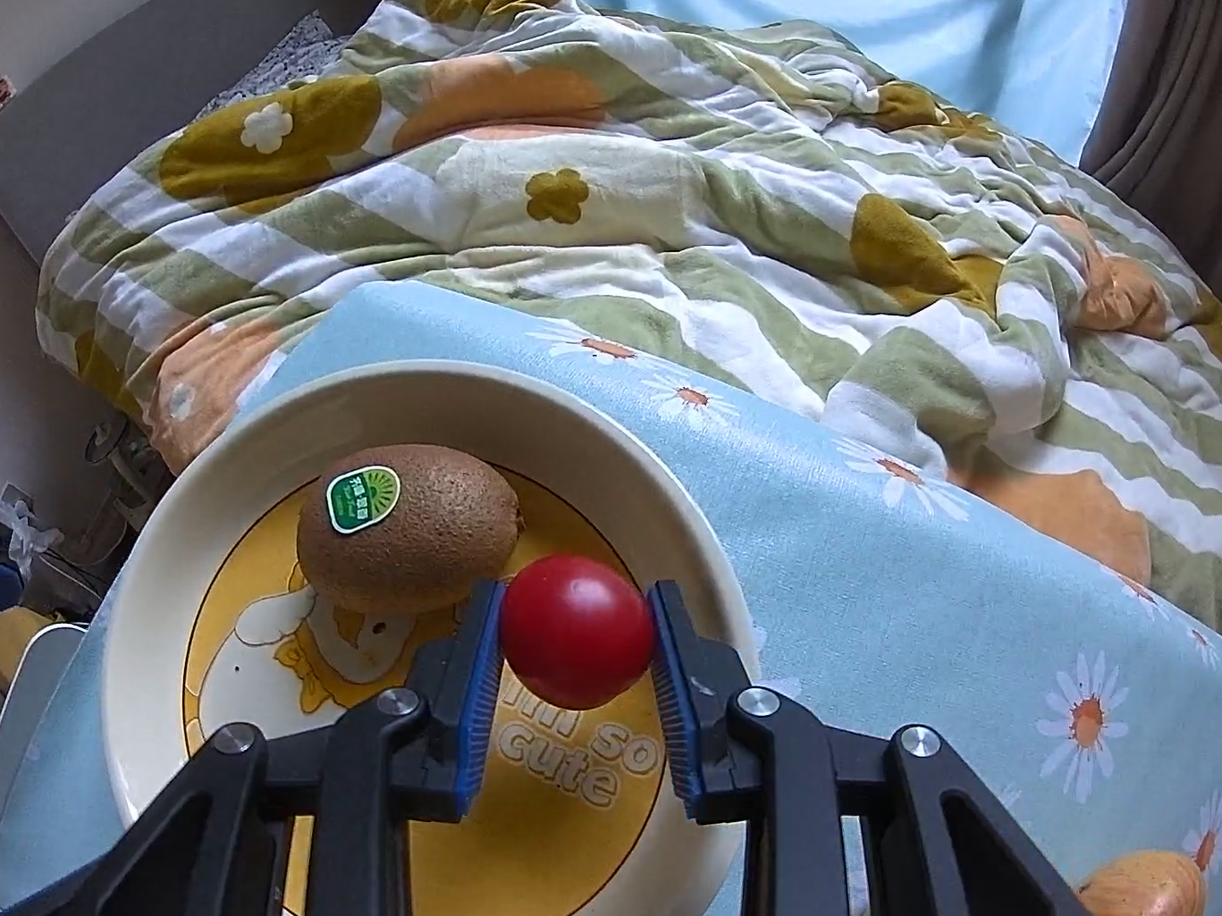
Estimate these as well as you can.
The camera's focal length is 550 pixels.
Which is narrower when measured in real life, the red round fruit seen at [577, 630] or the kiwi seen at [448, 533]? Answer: the red round fruit
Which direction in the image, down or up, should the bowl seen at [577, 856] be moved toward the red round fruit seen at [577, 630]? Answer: up
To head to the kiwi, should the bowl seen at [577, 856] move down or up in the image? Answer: up
